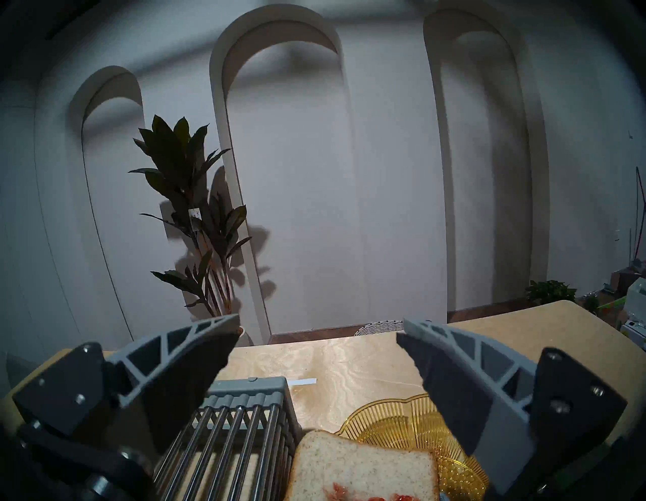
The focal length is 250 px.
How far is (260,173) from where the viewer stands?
5.371 feet

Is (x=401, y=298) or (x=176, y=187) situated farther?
(x=401, y=298)

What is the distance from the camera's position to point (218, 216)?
1.436 meters

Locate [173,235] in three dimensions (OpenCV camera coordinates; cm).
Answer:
(-96.3, -9.9, 154.9)

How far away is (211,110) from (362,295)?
1578 mm

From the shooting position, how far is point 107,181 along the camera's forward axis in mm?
1650

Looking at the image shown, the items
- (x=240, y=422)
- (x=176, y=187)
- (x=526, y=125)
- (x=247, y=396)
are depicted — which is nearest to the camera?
(x=240, y=422)

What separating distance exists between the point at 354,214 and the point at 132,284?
6.062 feet

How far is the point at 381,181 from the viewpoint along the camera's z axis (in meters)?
1.443

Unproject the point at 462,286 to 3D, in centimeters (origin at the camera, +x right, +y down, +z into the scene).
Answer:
(107.8, 26.6, 178.0)

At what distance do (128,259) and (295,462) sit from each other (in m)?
2.198

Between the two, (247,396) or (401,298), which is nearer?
(247,396)

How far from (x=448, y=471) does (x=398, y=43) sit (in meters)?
1.799

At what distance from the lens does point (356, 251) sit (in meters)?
1.732

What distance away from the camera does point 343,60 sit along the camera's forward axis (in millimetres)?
1287

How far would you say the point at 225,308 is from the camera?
60.34 inches

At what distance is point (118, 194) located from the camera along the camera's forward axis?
1670 mm
